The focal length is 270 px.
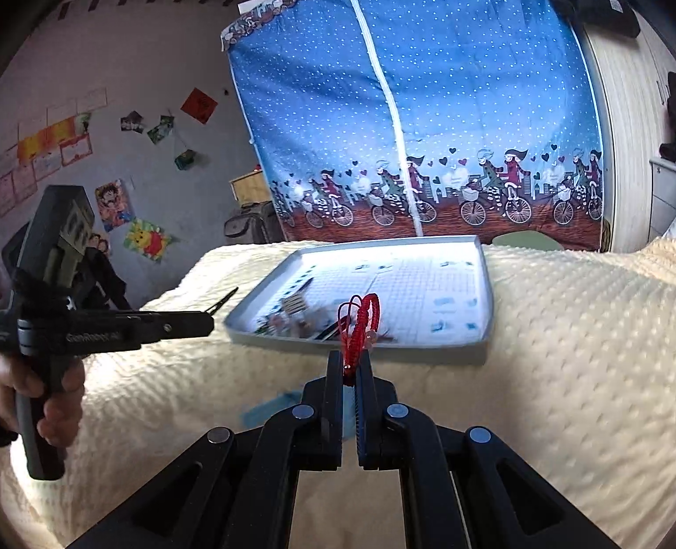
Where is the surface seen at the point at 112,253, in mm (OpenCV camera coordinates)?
(-1745, -193, 1546)

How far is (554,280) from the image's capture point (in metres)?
0.27

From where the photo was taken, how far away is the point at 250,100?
3.743 feet

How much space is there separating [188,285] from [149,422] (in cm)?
52.7

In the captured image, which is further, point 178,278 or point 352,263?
point 178,278

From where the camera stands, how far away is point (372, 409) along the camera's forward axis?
0.259 ft

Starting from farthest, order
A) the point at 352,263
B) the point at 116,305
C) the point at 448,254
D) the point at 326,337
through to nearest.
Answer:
the point at 116,305
the point at 352,263
the point at 448,254
the point at 326,337

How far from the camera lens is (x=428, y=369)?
24.8cm

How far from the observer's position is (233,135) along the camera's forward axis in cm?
243.4

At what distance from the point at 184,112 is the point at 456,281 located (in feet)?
9.02

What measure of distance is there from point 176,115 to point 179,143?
30.4 cm

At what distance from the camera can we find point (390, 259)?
0.47 meters

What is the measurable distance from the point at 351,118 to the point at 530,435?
108.6 centimetres

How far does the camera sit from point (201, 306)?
1.499 feet

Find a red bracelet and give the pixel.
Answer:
(359, 322)

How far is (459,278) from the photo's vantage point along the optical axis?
364mm

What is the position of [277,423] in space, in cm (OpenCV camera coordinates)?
(-1.8, 4.3, 6.8)

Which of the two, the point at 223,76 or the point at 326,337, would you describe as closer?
the point at 326,337
